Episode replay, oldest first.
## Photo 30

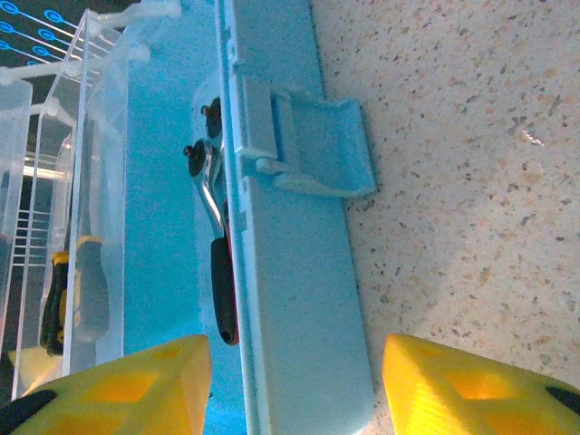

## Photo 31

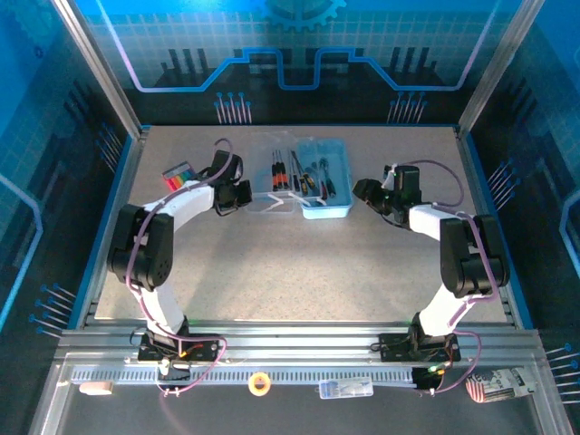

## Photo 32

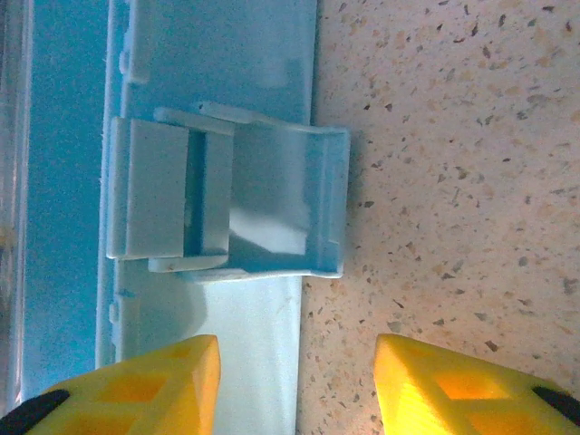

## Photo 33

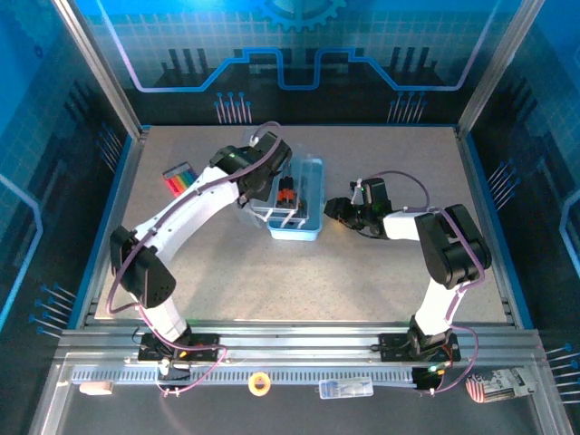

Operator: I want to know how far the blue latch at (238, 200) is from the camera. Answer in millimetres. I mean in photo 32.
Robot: around 108 millimetres
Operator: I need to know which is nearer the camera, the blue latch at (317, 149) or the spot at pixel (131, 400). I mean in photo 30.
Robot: the spot at pixel (131, 400)
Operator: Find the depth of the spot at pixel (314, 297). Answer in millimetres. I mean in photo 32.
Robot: around 132 millimetres
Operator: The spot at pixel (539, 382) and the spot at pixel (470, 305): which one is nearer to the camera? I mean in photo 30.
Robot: the spot at pixel (539, 382)
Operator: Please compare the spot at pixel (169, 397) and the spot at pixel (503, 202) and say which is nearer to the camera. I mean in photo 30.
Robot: the spot at pixel (169, 397)
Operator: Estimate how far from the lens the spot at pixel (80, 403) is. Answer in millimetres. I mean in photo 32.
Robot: around 60 millimetres
